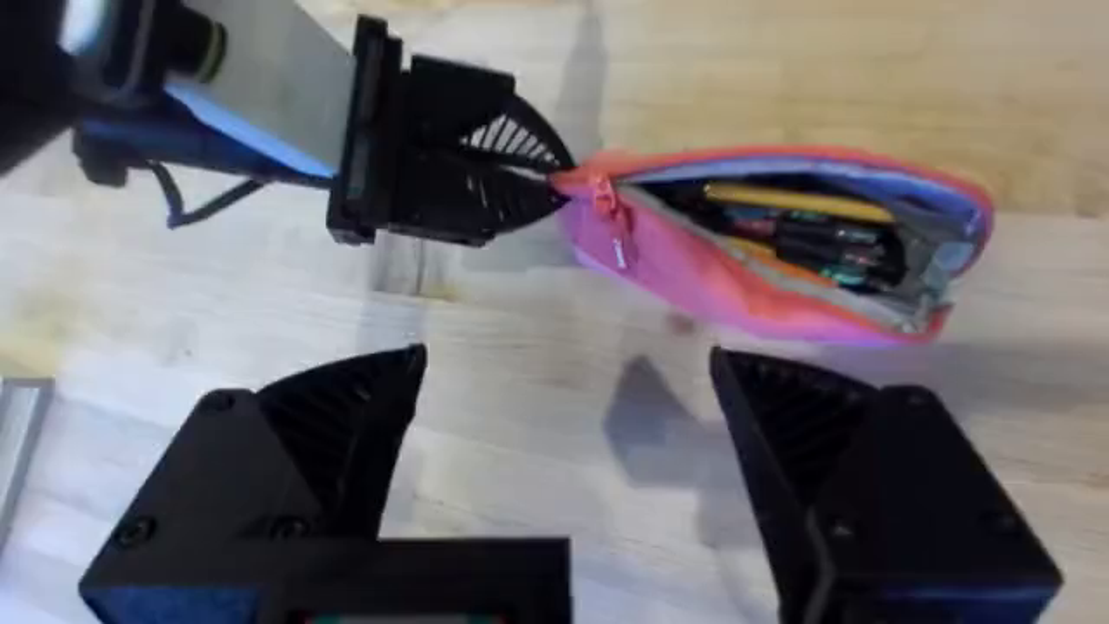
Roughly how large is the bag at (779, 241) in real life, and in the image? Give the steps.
True span ≈ 22.1 cm
Opposite edges: (568, 230), (981, 252)
Span in the image = √((981 - 568)² + (252 - 230)²) = 414 px
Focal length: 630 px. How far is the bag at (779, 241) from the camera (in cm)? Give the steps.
Depth = focal length · true span / span in the image = 630 · 22.1 / 414 = 33.6 cm
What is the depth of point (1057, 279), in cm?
33.2
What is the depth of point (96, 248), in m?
0.59
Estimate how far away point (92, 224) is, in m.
0.60
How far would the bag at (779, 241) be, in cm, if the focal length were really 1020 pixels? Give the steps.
Depth = focal length · true span / span in the image = 1020 · 22.1 / 414 = 54.4 cm
